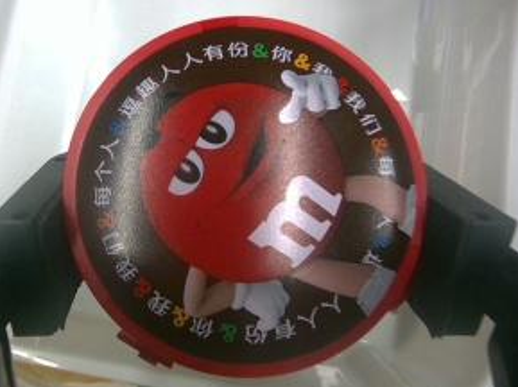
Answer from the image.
The round red-rimmed candy tin at [244, 176] less wide than 15 cm? Format: JSON

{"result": true}

What's the distance to the round red-rimmed candy tin at [244, 176] from the camera position? Answer in cm. Roughly is fine. Format: JSON

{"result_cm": 7}

